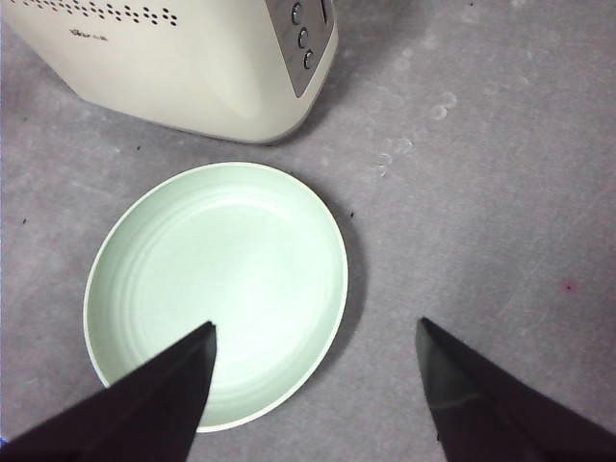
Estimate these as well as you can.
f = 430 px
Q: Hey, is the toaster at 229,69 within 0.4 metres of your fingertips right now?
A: yes
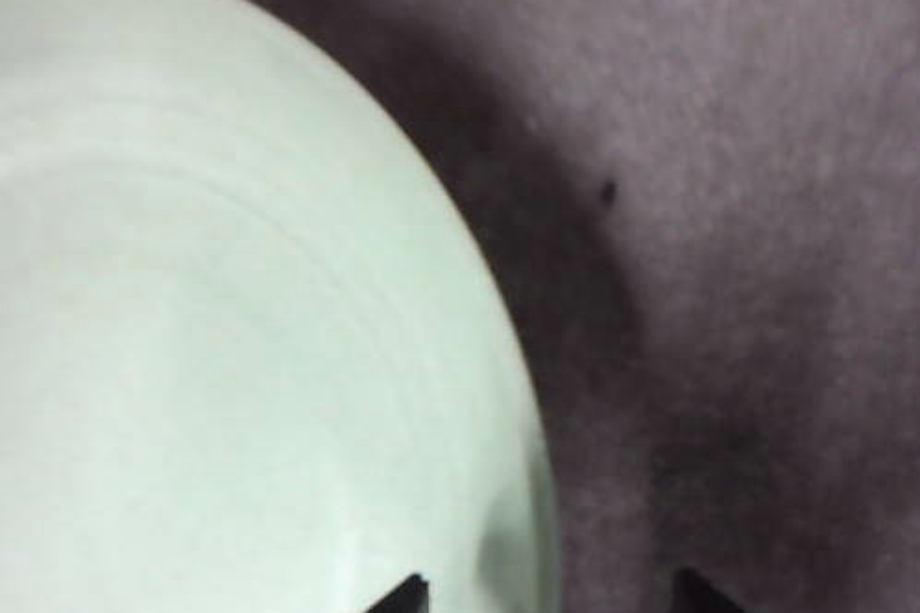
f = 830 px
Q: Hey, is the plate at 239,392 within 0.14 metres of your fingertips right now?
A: yes
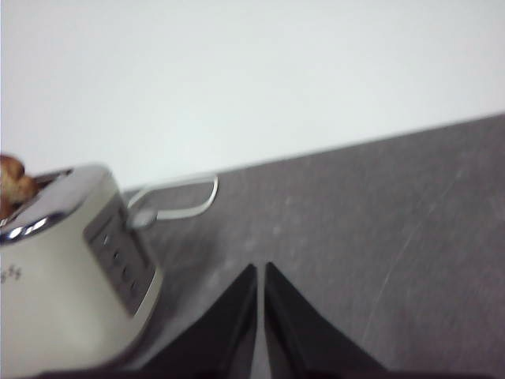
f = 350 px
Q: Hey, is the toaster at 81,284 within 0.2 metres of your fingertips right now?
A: no
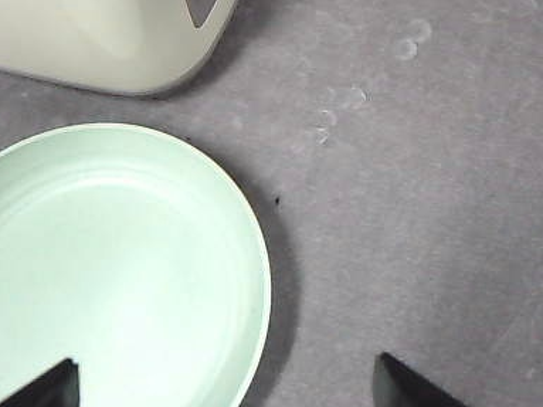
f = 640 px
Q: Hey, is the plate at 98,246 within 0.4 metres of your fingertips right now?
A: yes
